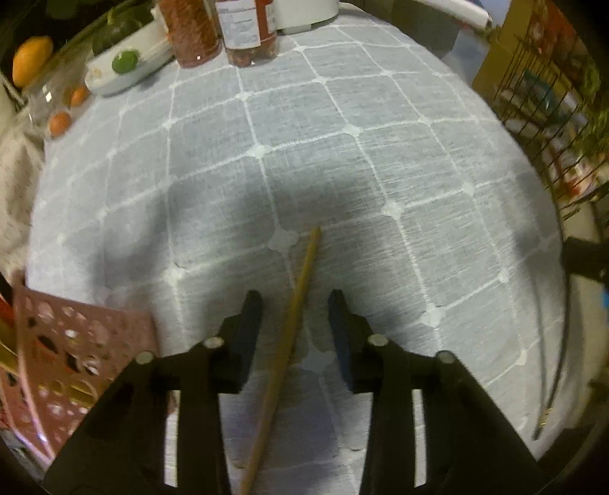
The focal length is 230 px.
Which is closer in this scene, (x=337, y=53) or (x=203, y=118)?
(x=203, y=118)

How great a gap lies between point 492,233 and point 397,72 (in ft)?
0.60

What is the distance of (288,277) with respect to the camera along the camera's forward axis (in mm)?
128

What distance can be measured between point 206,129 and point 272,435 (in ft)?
0.73

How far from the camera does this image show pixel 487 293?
0.11 m

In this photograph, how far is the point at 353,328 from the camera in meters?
0.08

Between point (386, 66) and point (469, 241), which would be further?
point (386, 66)

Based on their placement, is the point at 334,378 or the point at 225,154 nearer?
the point at 334,378

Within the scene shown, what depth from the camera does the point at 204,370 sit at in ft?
0.20

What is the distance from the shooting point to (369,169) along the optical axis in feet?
0.48

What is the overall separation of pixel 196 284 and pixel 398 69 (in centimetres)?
27.4

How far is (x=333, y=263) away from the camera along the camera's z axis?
12.9 centimetres

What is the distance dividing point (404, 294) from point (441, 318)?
3.0 centimetres

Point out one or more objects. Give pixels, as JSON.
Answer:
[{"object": "white dish", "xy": [125, 70]}]

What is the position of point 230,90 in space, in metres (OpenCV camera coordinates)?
(-0.060, -0.139, 0.180)

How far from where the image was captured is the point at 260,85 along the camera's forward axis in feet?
0.59

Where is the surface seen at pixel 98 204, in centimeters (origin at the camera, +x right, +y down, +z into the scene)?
(-17.4, -3.1, 15.2)

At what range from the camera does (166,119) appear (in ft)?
0.57
